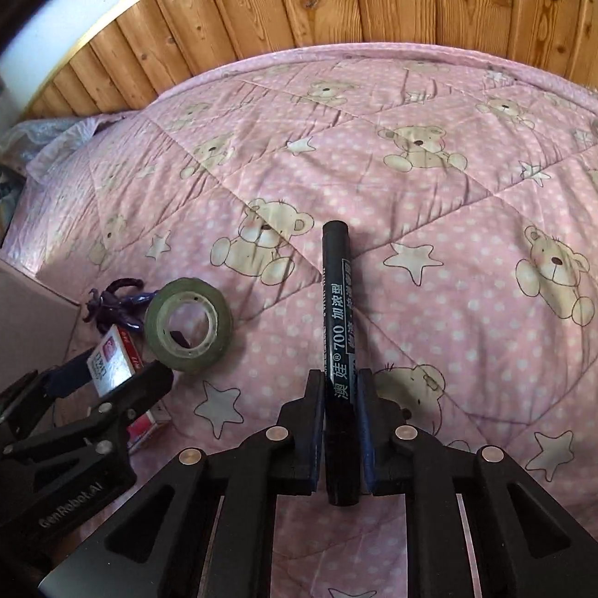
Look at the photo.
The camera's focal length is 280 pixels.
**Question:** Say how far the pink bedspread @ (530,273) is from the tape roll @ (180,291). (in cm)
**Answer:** 18.6cm

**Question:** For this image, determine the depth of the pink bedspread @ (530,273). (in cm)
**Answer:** 12.7cm

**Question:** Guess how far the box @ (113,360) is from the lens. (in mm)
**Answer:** 127mm

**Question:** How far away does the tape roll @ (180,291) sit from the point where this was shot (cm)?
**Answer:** 13.1cm

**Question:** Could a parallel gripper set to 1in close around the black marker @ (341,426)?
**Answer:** yep

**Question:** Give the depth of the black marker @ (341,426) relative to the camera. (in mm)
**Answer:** 105mm

